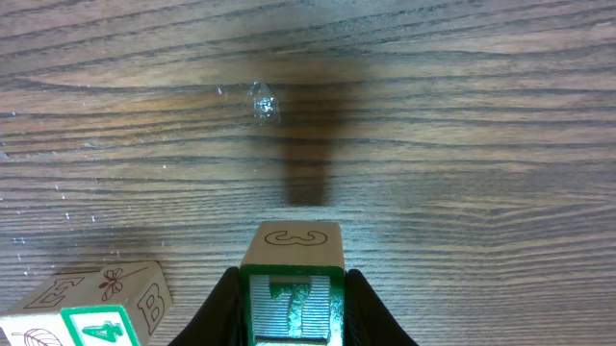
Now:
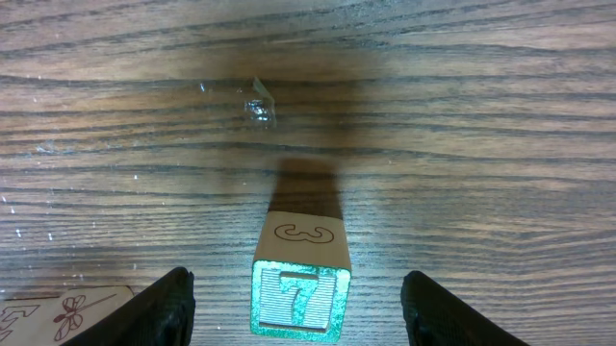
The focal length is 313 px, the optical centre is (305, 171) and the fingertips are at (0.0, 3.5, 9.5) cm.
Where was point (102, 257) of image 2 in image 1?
[136, 235]
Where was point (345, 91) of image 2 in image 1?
[336, 92]
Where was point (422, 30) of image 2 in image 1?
[397, 40]
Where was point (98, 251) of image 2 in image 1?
[132, 230]
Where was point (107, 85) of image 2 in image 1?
[142, 90]
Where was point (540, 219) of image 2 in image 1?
[506, 197]
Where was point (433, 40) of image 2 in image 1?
[407, 48]
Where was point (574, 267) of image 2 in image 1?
[539, 239]
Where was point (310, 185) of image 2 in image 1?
[310, 170]
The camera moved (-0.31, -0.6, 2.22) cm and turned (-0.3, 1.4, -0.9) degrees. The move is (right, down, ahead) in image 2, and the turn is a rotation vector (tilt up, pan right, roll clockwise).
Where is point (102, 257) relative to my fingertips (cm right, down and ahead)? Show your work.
Match in image 1: (136, 235)
Lens distortion: small
Without the rotation = (136, 235) rotated by (0.3, -1.4, 0.9) degrees = (125, 231)
Shift in y = 231 - 257 = -26 px
Pixels from centre = 231 - 171 = 60 px
Depth = (focal length * move down - pixels from centre * move ahead) / shift = (313 * (-0.6) - 60 * 2.22) / (-26) = (-187.8 - 133.2) / (-26) = -321 / (-26) = 12.3 cm
Right of the camera = (x - centre x) * depth / focal length = (102 - 305) * 12.3 / 313 = -8.0 cm
Down from the camera = (y - centre y) * depth / focal length = (257 - 171) * 12.3 / 313 = 3.4 cm
From the fingertips = (right, down, depth) - fingertips = (-8.0, 3.4, 12.3) - (0.0, 3.5, 9.5) = (-8.0, -0.1, 2.8) cm
Between the fingers? no
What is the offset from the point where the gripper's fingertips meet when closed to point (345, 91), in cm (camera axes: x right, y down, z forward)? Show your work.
Match in image 1: (336, 92)
Lens distortion: small
Without the rotation = (336, 92) rotated by (0.3, -1.4, 0.9) degrees = (330, 91)
Shift in x = 330 - 345 = -15 px
Pixels from centre = 330 - 305 = 25 px
Depth = (focal length * move right - pixels from centre * move ahead) / shift = (313 * (-0.31) - 25 * 2.22) / (-15) = (-97.03 - 55.5) / (-15) = -152.53 / (-15) = 10.2 cm
Right of the camera = (x - centre x) * depth / focal length = (345 - 305) * 10.2 / 313 = 1.3 cm
Down from the camera = (y - centre y) * depth / focal length = (91 - 171) * 10.2 / 313 = -2.6 cm
From the fingertips = (right, down, depth) - fingertips = (1.3, -2.6, 10.2) - (0.0, 3.5, 9.5) = (1.3, -6.1, 0.7) cm
Between the fingers? no
